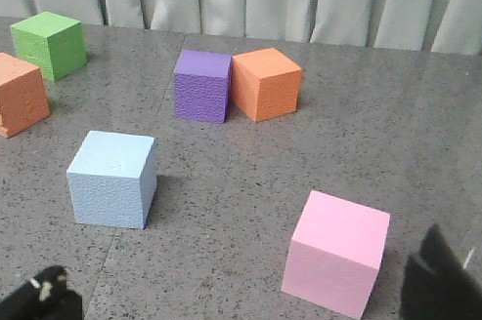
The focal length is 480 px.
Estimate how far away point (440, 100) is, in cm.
63.1
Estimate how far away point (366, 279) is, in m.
0.334
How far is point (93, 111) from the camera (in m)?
0.565
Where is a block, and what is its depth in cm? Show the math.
Position in the image: (340, 234)
Endpoints: (318, 305), (352, 202)
Size in the image = √((352 − 318)² + (305 − 202)²) = 108 px
Actual size ≈ 8.2 cm
Depth = focal length × actual size ÷ size in the image = 480 × 8.2 ÷ 108 = 36.4 cm
